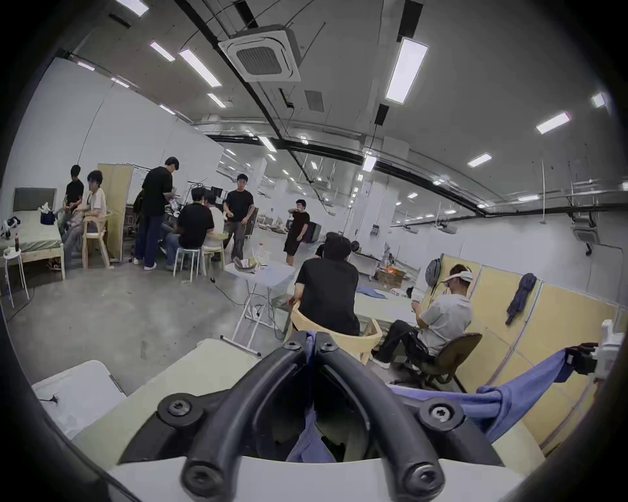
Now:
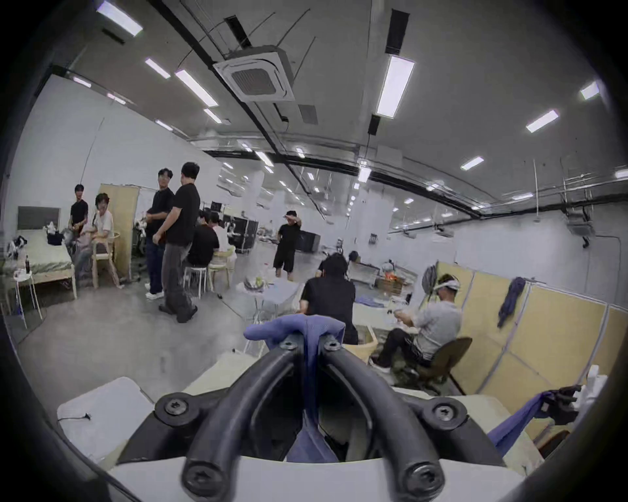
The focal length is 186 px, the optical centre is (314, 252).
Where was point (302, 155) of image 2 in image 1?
[306, 142]
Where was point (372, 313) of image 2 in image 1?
[373, 304]
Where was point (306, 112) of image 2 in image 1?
[312, 98]
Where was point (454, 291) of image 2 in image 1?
[467, 283]
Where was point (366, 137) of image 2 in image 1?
[373, 127]
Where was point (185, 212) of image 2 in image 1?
moved
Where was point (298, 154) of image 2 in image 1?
[302, 140]
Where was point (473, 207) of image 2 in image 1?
[478, 204]
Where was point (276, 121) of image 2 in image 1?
[282, 107]
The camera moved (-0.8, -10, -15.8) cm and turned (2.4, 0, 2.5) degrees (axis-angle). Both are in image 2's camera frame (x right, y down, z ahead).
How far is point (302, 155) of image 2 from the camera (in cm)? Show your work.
Match in image 1: (306, 142)
Lens distortion: too large to triangulate
Depth ~ 615.1 cm
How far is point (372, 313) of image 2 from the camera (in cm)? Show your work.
Match in image 1: (373, 304)
Lens distortion: small
Corrected for the turn = (373, 304) rotated by (-2.4, 0, -2.5) degrees = (376, 310)
Parallax in x = 376 - 372 = 4 px, too small to triangulate
Depth ~ 222.9 cm
